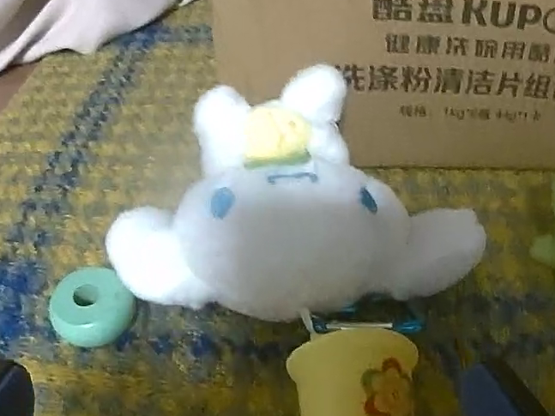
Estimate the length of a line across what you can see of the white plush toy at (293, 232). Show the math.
Real span ~ 7.8 cm
Endpoints: (270, 101), (307, 309)
Span in pixels = sqrt((307 - 270)**2 + (309 - 101)**2) = 211 px
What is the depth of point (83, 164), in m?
0.287
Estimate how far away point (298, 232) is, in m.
0.170
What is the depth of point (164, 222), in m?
0.205
